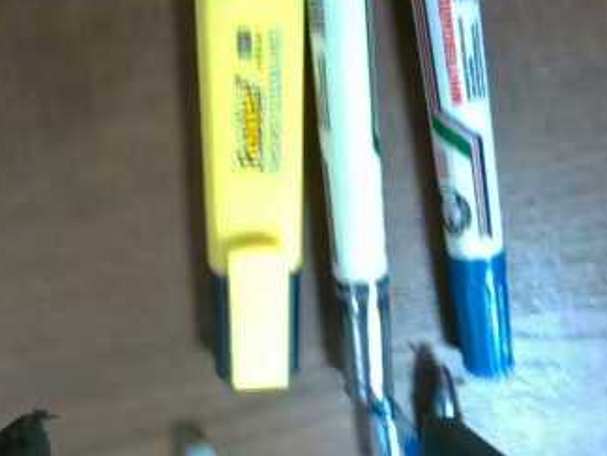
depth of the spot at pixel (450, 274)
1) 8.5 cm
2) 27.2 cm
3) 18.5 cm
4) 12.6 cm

3)

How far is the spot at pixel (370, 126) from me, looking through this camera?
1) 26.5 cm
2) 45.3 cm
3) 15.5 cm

3)

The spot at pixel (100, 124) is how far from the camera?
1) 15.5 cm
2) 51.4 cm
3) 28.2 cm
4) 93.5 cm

1)

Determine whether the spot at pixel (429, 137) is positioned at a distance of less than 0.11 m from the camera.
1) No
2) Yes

1)

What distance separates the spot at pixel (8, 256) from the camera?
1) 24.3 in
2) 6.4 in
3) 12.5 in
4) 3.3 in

2)

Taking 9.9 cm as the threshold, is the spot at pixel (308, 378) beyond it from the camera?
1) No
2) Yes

2)

